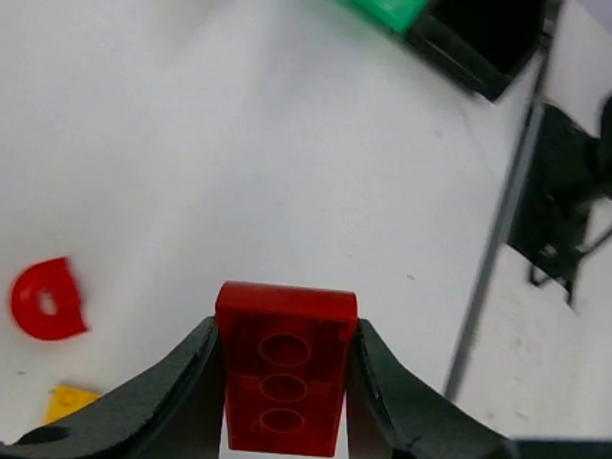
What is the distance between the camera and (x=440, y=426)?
0.077m

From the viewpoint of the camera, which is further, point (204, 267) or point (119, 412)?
point (204, 267)

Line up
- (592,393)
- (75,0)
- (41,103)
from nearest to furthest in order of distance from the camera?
(41,103)
(75,0)
(592,393)

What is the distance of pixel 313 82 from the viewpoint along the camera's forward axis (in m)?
0.503

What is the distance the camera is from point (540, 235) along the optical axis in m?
0.564

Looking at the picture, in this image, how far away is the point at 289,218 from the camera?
449 millimetres

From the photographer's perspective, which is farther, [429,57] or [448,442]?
[429,57]

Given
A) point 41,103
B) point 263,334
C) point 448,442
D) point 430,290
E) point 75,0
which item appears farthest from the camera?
point 430,290

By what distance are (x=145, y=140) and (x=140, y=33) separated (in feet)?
0.294

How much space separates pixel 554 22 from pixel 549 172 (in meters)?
0.249

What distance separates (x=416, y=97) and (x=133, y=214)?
304 mm

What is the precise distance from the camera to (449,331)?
19.22 inches

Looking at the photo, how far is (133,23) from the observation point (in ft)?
1.440

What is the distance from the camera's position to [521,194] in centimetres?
56.8

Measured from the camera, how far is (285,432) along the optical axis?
152mm

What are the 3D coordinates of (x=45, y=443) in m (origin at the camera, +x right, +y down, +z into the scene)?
(-0.031, 0.026, 0.067)

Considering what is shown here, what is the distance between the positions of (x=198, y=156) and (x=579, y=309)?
421 mm

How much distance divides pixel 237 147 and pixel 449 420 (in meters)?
0.386

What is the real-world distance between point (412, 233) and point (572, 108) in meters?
0.305

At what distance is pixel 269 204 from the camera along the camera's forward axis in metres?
0.444

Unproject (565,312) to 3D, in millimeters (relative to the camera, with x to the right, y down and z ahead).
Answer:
(263, 84, 564)

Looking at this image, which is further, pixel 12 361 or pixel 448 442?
pixel 12 361

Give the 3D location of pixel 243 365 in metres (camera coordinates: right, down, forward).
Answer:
(-0.015, 0.033, 0.136)
